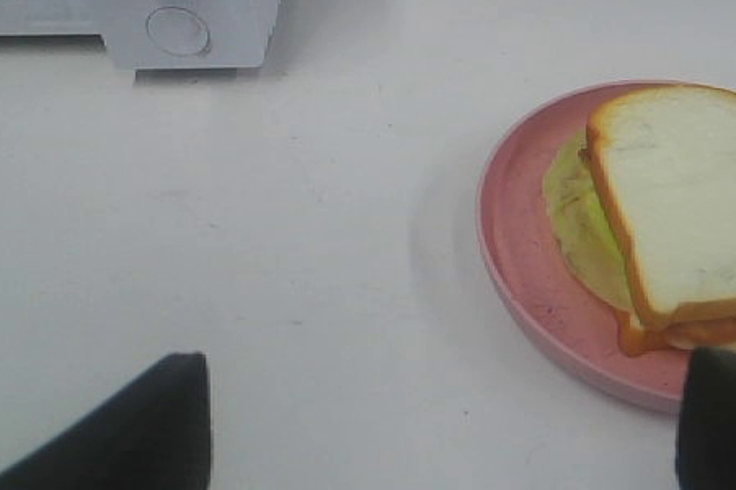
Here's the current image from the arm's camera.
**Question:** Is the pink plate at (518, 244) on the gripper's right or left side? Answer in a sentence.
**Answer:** Pretty sure it's right.

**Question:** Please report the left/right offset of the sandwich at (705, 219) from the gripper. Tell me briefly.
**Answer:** Something like 128 millimetres to the right.

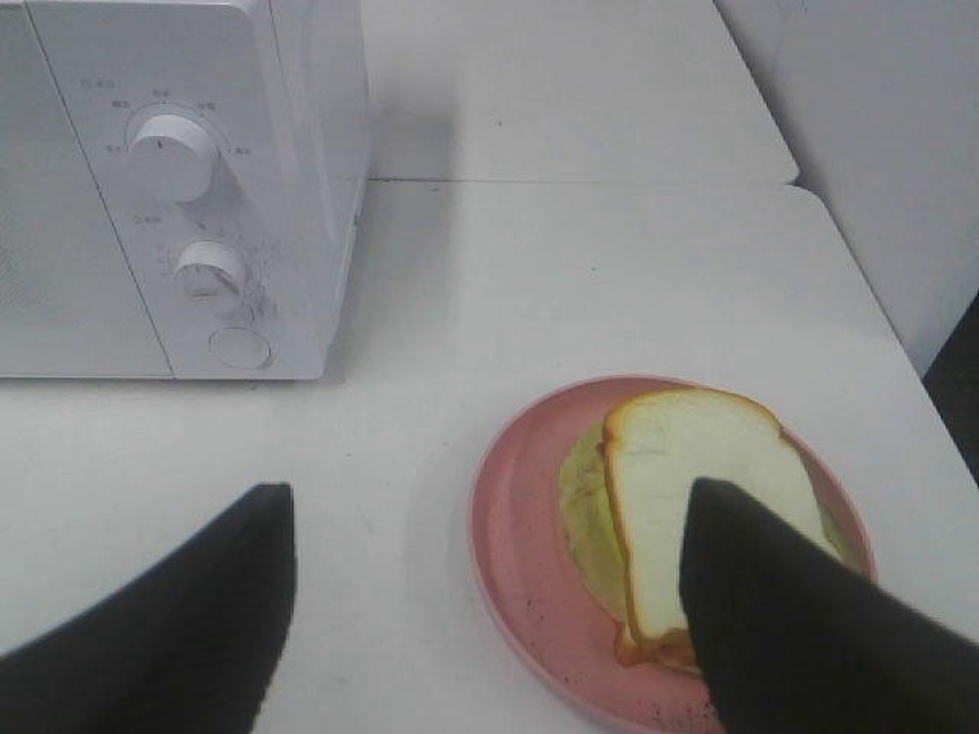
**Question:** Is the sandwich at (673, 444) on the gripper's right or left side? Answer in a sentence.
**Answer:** Pretty sure it's right.

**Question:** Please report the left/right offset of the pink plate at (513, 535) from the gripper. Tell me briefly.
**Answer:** Something like 19 millimetres to the right.

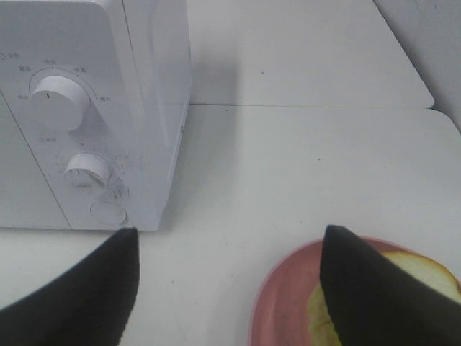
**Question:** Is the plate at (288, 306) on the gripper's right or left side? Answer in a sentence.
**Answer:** Pretty sure it's right.

